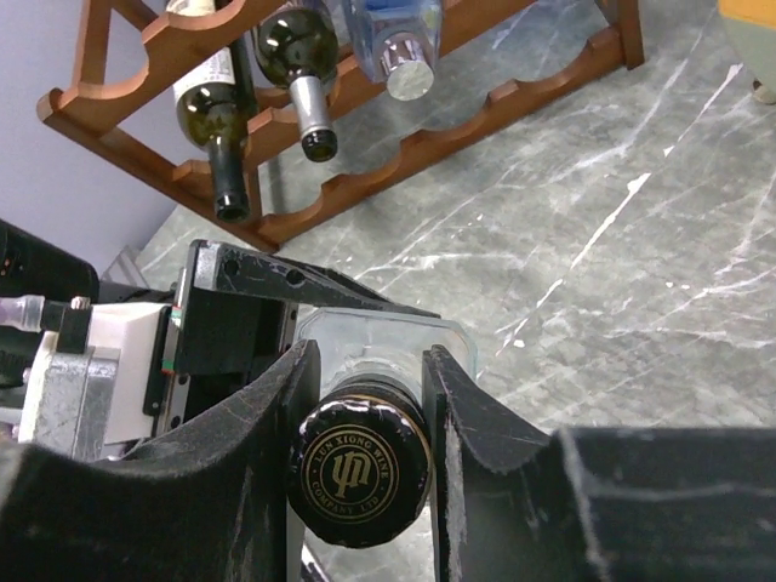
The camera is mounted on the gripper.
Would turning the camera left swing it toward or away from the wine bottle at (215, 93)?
Toward
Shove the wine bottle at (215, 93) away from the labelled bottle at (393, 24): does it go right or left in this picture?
Left
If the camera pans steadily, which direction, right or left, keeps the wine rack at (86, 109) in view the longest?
Left
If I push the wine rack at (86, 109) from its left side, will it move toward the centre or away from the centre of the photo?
Toward the centre
